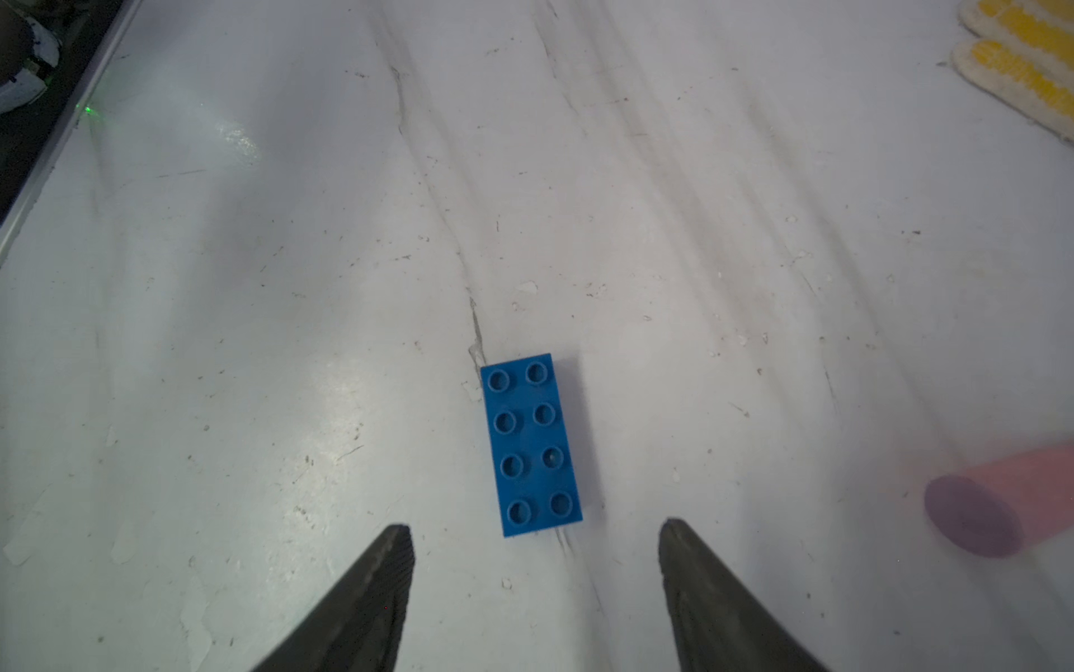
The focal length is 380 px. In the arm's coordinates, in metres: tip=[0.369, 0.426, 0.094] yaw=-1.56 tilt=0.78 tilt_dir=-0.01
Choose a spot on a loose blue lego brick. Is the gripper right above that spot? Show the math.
Loose blue lego brick: pixel (532, 446)
Going straight down, the gripper lands at: (529, 514)
Gap right in the image ≈ 0.001 m
Gap up in the image ≈ 0.024 m
Image right, in the arm's axes = (cos(yaw), sin(yaw)) = (cos(-1.56), sin(-1.56)) = (0.011, -1.000)
Image up, in the arm's axes = (-sin(yaw), cos(yaw)) = (1.000, 0.011)
Move = gap right · image right + gap up · image up = 0.001 · (0.011, -1.000) + 0.024 · (1.000, 0.011) = (0.024, -0.001) m
Goal = tip + move = (0.369, 0.426) + (0.024, -0.001) = (0.393, 0.425) m
Distance to move = √(0.024² + (-0.001)²) = 0.024 m
Lined up (within 0.02 m)? 0.024 ≥ 0.02, so no
